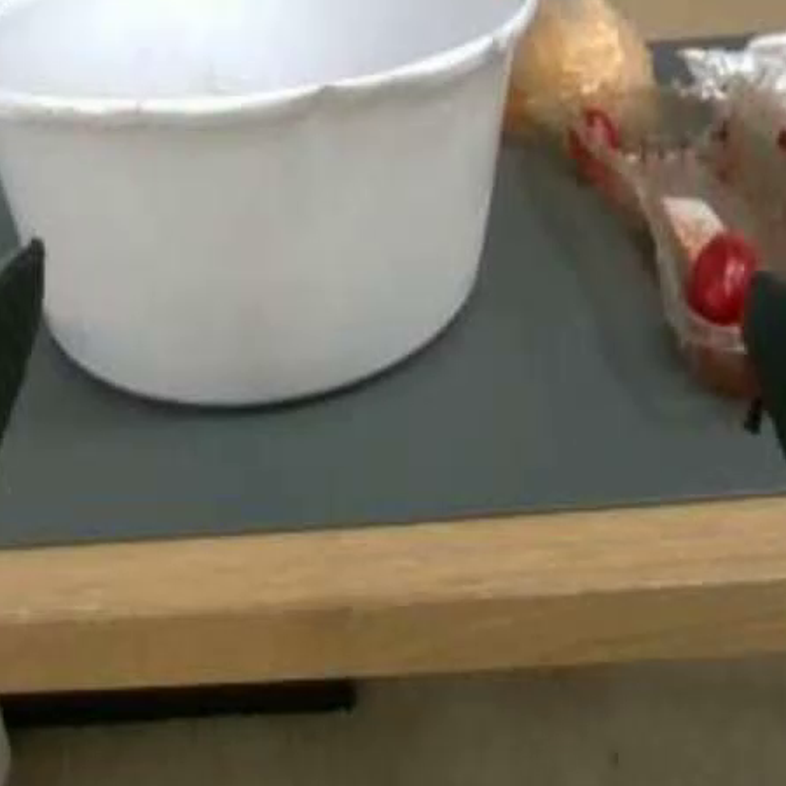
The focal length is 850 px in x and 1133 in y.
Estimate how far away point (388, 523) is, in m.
0.260
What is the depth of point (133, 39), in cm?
42.9
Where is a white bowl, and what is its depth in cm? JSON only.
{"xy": [247, 165], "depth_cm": 26.2}
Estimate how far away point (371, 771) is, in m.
1.124
